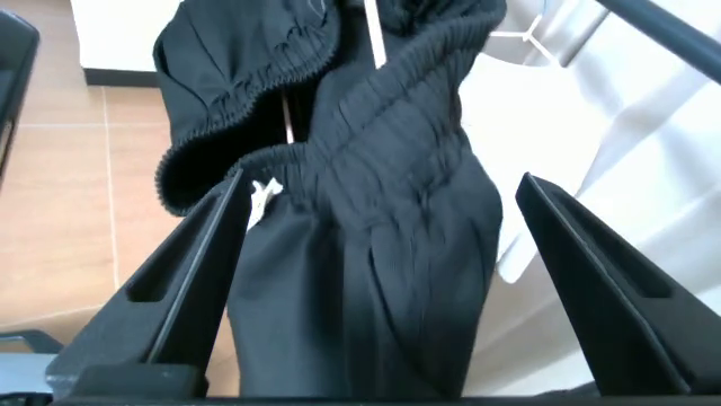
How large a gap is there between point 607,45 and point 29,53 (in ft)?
2.648

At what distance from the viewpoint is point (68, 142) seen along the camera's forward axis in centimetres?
136.5

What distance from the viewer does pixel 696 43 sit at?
12.62 inches

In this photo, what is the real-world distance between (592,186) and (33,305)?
4.673 ft

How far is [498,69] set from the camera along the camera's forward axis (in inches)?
18.18

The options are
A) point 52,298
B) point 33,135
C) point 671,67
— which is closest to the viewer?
point 671,67

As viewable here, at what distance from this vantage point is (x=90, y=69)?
5.037ft

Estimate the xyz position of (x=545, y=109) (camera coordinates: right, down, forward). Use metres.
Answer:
(0.262, -0.127, 0.503)

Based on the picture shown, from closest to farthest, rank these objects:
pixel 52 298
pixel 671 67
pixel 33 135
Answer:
1. pixel 671 67
2. pixel 52 298
3. pixel 33 135

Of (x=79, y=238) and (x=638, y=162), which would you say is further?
(x=79, y=238)

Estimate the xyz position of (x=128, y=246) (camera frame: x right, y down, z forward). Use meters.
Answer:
(-0.782, 0.155, 1.226)

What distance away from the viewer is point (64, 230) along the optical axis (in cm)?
117.2

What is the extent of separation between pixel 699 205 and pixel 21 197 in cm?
174.4

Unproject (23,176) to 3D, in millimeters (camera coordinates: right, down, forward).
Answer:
(-1149, -83, 1225)

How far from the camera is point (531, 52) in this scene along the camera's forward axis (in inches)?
28.33

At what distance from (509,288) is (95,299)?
1.179 meters

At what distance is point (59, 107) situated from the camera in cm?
143.8

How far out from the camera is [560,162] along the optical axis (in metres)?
0.557

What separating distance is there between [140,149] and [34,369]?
0.958 meters

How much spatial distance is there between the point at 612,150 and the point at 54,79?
1975mm

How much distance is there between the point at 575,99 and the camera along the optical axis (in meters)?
0.504

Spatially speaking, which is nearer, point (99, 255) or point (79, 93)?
point (99, 255)

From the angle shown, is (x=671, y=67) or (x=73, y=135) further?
(x=73, y=135)
